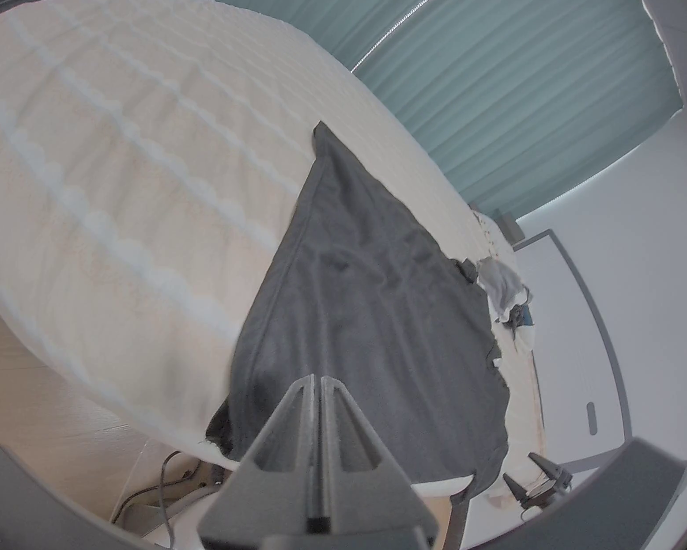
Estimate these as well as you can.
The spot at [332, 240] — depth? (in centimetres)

Approximately 22.5 centimetres

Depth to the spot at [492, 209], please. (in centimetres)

Approximately 174.7 centimetres

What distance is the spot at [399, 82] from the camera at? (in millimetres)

Approximately 1185 millimetres

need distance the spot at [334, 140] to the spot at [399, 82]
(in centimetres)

Approximately 138.2 centimetres

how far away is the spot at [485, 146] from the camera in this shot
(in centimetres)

Approximately 137.3 centimetres

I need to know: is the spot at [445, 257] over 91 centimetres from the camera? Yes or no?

No

